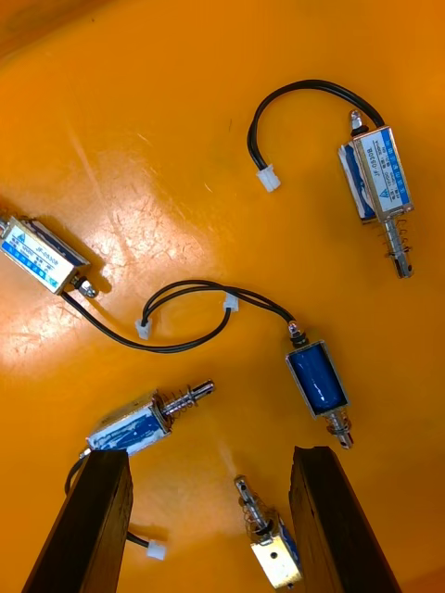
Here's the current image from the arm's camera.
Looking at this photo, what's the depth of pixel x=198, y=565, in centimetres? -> 16.2
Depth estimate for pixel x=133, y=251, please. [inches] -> 5.7
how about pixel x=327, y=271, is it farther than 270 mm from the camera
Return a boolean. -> false
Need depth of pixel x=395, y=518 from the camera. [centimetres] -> 15.7
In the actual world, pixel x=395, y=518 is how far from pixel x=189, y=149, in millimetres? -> 178
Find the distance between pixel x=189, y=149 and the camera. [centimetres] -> 13.8
